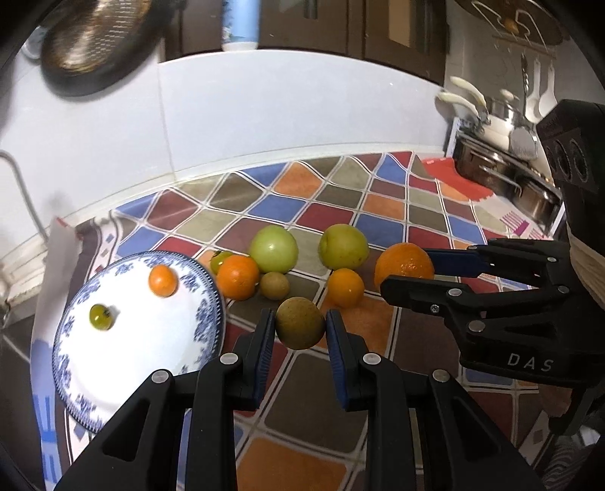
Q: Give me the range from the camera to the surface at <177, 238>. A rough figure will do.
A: 0.29 meters.
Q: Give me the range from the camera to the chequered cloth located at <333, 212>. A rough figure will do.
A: 0.34 meters.
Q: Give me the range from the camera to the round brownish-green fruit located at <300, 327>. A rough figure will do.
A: 0.12 meters.
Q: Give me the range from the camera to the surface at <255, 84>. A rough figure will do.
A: 0.29 meters.
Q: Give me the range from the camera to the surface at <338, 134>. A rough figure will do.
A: 0.42 meters.
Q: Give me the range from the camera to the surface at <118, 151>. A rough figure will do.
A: 0.25 meters.
